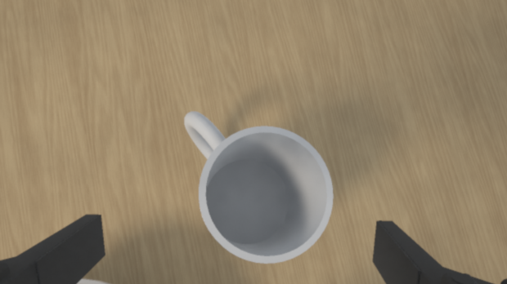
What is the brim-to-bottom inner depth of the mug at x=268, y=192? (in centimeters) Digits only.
8
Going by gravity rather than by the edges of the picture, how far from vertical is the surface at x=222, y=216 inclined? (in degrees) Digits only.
90
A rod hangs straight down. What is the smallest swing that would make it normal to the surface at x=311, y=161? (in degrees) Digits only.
89
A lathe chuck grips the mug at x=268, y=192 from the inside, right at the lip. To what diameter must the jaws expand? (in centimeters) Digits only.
7
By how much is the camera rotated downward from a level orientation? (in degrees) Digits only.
73
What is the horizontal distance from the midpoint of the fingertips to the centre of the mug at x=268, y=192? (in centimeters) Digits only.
3
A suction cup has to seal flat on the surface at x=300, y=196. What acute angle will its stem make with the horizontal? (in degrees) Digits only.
1
